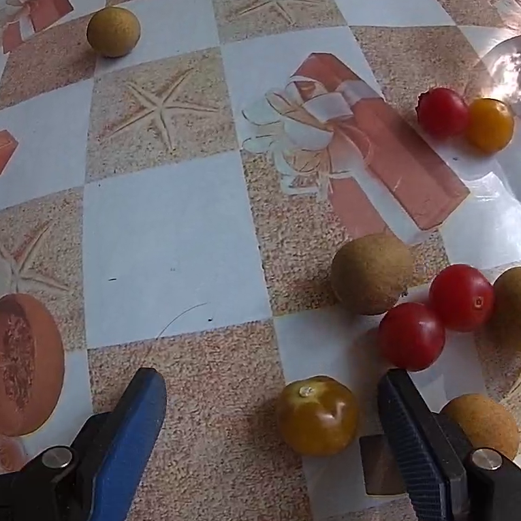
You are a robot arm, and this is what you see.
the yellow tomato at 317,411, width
Roughly 0.9 inches.

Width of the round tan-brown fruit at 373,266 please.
1.0 inches

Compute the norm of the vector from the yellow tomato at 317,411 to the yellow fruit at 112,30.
Somewhere around 7.1 inches.

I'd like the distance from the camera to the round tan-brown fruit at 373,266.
The camera is 4.5 inches from the round tan-brown fruit at 373,266.

